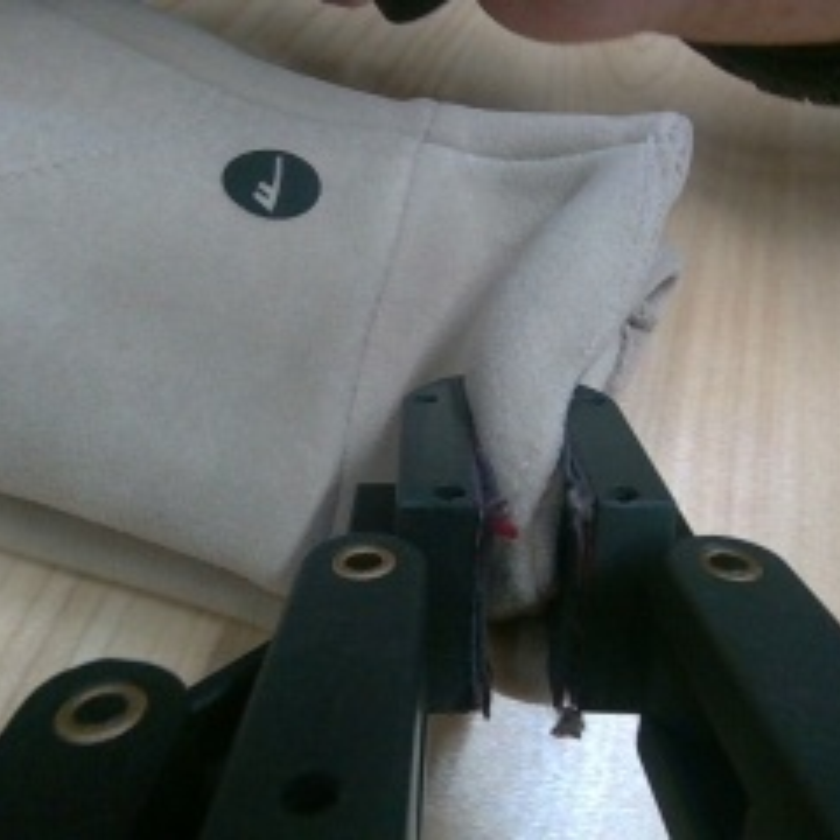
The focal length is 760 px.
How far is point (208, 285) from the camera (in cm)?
13.2
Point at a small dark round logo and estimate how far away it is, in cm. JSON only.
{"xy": [274, 183], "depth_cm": 15.7}
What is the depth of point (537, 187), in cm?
16.5
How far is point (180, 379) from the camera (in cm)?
11.5
